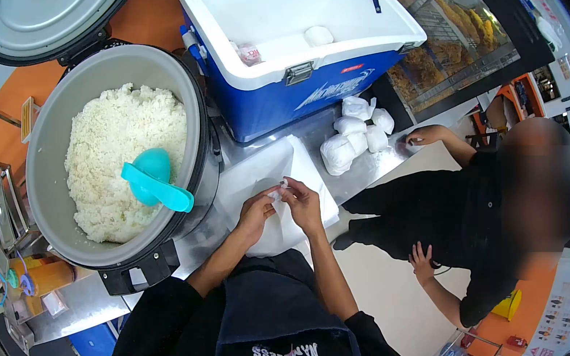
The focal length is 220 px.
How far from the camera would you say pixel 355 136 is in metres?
0.65

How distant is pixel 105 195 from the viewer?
0.35 m

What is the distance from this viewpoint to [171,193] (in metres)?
0.23

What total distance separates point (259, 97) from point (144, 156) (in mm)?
215

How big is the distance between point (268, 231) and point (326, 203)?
18.5 centimetres

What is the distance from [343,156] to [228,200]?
330 mm

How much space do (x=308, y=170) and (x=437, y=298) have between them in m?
0.63

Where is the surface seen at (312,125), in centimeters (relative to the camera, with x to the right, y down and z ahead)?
(9.2, -17.5, 72.0)

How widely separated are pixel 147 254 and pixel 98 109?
0.33 m

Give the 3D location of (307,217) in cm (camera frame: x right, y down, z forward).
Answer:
(4.7, 8.1, 45.5)

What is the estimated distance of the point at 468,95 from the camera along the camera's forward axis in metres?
0.42

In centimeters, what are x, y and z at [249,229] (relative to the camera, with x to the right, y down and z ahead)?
(-6.9, 10.1, 43.0)

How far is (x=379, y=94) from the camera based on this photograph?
2.303 feet

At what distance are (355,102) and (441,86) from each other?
0.28 meters

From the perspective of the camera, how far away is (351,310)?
14.56 inches

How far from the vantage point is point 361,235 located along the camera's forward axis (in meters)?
1.19

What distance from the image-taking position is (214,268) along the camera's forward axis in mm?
374

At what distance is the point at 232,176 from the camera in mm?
578
